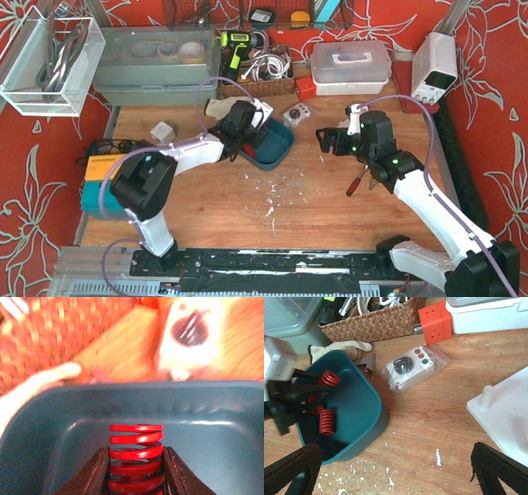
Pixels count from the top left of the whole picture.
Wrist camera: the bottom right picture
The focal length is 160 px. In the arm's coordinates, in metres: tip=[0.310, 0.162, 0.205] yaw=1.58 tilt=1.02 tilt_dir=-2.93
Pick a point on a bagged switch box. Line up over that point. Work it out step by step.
Bagged switch box: at (410, 367)
Going straight down, the gripper lands at: (435, 472)
Error right in the picture: about -0.020 m
Error up in the picture: about 0.182 m
Picture right, in the arm's axes = (cos(yaw), sin(yaw)) = (cos(1.58), sin(1.58)) = (-0.009, 1.000)
Picture up, in the arm's axes = (-sin(yaw), cos(yaw)) = (-1.000, -0.009)
Move = error right * picture right + error up * picture up = -0.020 * (-0.009, 1.000) + 0.182 * (-1.000, -0.009) = (-0.182, -0.022) m
Target = tip + move = (0.310, 0.162) + (-0.182, -0.022) = (0.128, 0.140) m
Distance to move = sqrt((-0.182)^2 + (-0.022)^2) = 0.183 m
Already lined up (within 0.02 m)? 0.183 >= 0.02, so no
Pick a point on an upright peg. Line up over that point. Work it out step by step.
Upright peg: at (486, 397)
Going straight down, the gripper lands at: (435, 472)
Error right in the picture: about 0.087 m
Error up in the picture: about 0.089 m
Picture right, in the arm's axes = (cos(yaw), sin(yaw)) = (cos(1.58), sin(1.58)) = (-0.009, 1.000)
Picture up, in the arm's axes = (-sin(yaw), cos(yaw)) = (-1.000, -0.009)
Move = error right * picture right + error up * picture up = 0.087 * (-0.009, 1.000) + 0.089 * (-1.000, -0.009) = (-0.090, 0.086) m
Target = tip + move = (0.310, 0.162) + (-0.090, 0.086) = (0.220, 0.248) m
Distance to move = sqrt((-0.090)^2 + 0.086^2) = 0.124 m
Already lined up (within 0.02 m)? 0.124 >= 0.02, so no
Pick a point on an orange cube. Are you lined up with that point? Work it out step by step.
Orange cube: at (434, 321)
Going straight down, the gripper lands at: (435, 472)
Error right in the picture: about 0.037 m
Error up in the picture: about 0.271 m
Picture right, in the arm's axes = (cos(yaw), sin(yaw)) = (cos(1.58), sin(1.58)) = (-0.009, 1.000)
Picture up, in the arm's axes = (-sin(yaw), cos(yaw)) = (-1.000, -0.009)
Move = error right * picture right + error up * picture up = 0.037 * (-0.009, 1.000) + 0.271 * (-1.000, -0.009) = (-0.271, 0.035) m
Target = tip + move = (0.310, 0.162) + (-0.271, 0.035) = (0.039, 0.197) m
Distance to move = sqrt((-0.271)^2 + 0.035^2) = 0.273 m
Lined up (within 0.02 m)? 0.273 >= 0.02, so no
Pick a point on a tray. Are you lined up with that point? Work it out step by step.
Tray: at (365, 411)
Going straight down, the gripper lands at: (435, 472)
Error right in the picture: about -0.136 m
Error up in the picture: about 0.123 m
Picture right, in the arm's axes = (cos(yaw), sin(yaw)) = (cos(1.58), sin(1.58)) = (-0.009, 1.000)
Picture up, in the arm's axes = (-sin(yaw), cos(yaw)) = (-1.000, -0.009)
Move = error right * picture right + error up * picture up = -0.136 * (-0.009, 1.000) + 0.123 * (-1.000, -0.009) = (-0.122, -0.137) m
Target = tip + move = (0.310, 0.162) + (-0.122, -0.137) = (0.188, 0.025) m
Distance to move = sqrt((-0.122)^2 + (-0.137)^2) = 0.183 m
Lined up (within 0.02 m)? 0.183 >= 0.02, so no
